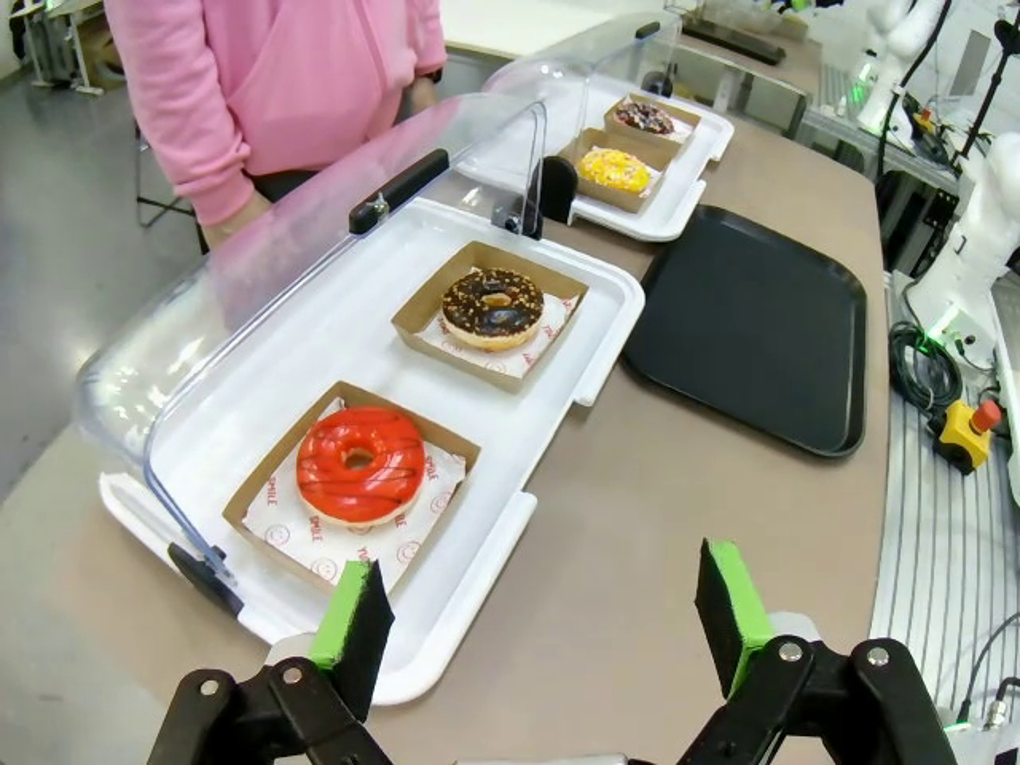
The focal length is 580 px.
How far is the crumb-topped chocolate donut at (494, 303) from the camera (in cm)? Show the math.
Physical span ≈ 9.2 cm
Opposite edges: (442, 309), (542, 309)
Apparent span = 542 − 442 = 100 px
Depth = focal length × physical span / apparent span = 580 × 9.2 / 100 = 53.4 cm
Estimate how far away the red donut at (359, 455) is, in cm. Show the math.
Physical span ≈ 9.1 cm
Opposite edges: (299, 460), (423, 471)
Apparent span = √((423 − 299)² + (471 − 460)²) = 124 px
Depth = focal length × physical span / apparent span = 580 × 9.1 / 124 = 42.6 cm
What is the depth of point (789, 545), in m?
0.42
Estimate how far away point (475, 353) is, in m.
0.51
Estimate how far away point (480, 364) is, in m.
0.51
